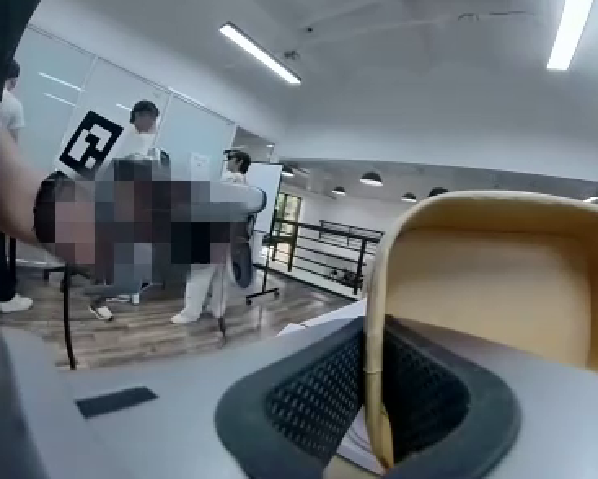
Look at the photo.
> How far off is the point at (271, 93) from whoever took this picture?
about 426.9 cm
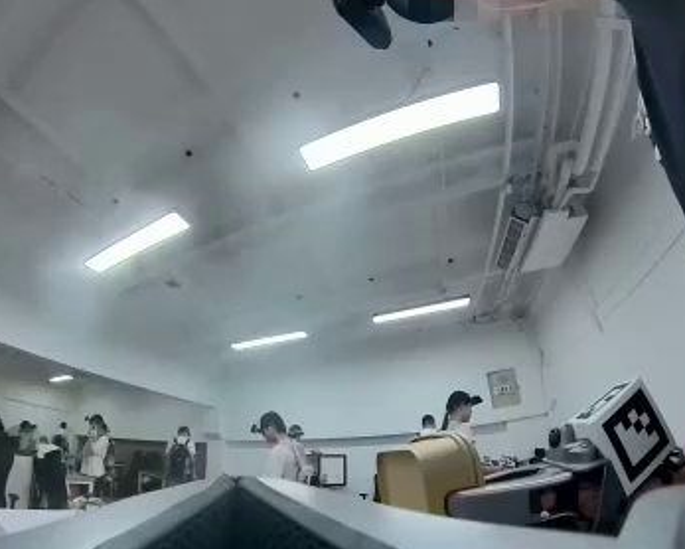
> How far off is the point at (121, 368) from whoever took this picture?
about 336.8 cm
